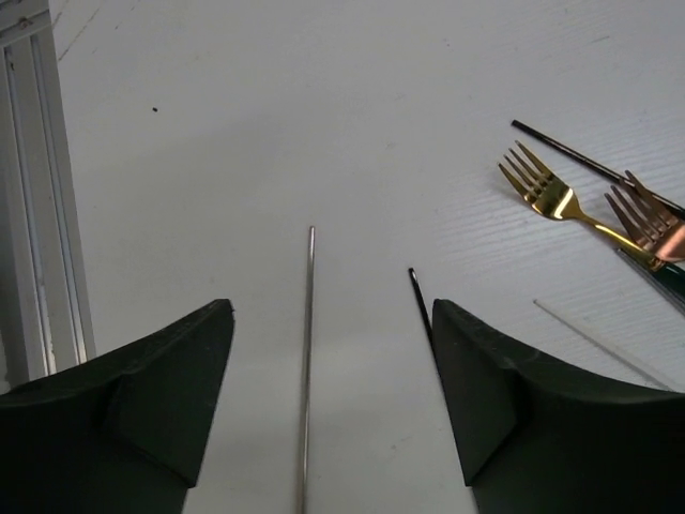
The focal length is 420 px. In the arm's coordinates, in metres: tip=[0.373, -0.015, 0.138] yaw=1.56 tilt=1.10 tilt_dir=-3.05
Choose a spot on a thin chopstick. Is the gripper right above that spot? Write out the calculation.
Thin chopstick: pixel (308, 354)
Going straight down, the gripper lands at: (376, 325)
Offset right in the image: about -0.046 m
Offset up in the image: about -0.018 m
Image right, in the arm's axes = (cos(yaw), sin(yaw)) = (cos(1.56), sin(1.56)) = (0.011, 1.000)
Image up, in the arm's axes = (-sin(yaw), cos(yaw)) = (-1.000, 0.011)
Move = offset right * image right + offset up * image up = -0.046 * (0.011, 1.000) + (-0.018) * (-1.000, 0.011) = (0.017, -0.046) m
Target = tip + move = (0.373, -0.015) + (0.017, -0.046) = (0.390, -0.061) m
Distance to move = sqrt(0.017^2 + (-0.046)^2) = 0.049 m
Lined up (within 0.02 m)? 0.049 >= 0.02, so no
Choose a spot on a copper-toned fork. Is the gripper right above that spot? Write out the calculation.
Copper-toned fork: pixel (648, 220)
Going straight down, the gripper lands at: (376, 325)
Offset right in the image: about 0.161 m
Offset up in the image: about 0.057 m
Image right, in the arm's axes = (cos(yaw), sin(yaw)) = (cos(1.56), sin(1.56)) = (0.011, 1.000)
Image up, in the arm's axes = (-sin(yaw), cos(yaw)) = (-1.000, 0.011)
Move = offset right * image right + offset up * image up = 0.161 * (0.011, 1.000) + 0.057 * (-1.000, 0.011) = (-0.055, 0.162) m
Target = tip + move = (0.373, -0.015) + (-0.055, 0.162) = (0.318, 0.147) m
Distance to move = sqrt((-0.055)^2 + 0.162^2) = 0.171 m
Lined up (within 0.02 m)? 0.171 >= 0.02, so no
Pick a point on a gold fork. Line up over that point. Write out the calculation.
Gold fork: pixel (546, 193)
Going straight down, the gripper lands at: (376, 325)
Offset right in the image: about 0.107 m
Offset up in the image: about 0.077 m
Image right, in the arm's axes = (cos(yaw), sin(yaw)) = (cos(1.56), sin(1.56)) = (0.011, 1.000)
Image up, in the arm's axes = (-sin(yaw), cos(yaw)) = (-1.000, 0.011)
Move = offset right * image right + offset up * image up = 0.107 * (0.011, 1.000) + 0.077 * (-1.000, 0.011) = (-0.076, 0.108) m
Target = tip + move = (0.373, -0.015) + (-0.076, 0.108) = (0.297, 0.093) m
Distance to move = sqrt((-0.076)^2 + 0.108^2) = 0.132 m
Already lined up (within 0.02 m)? 0.132 >= 0.02, so no
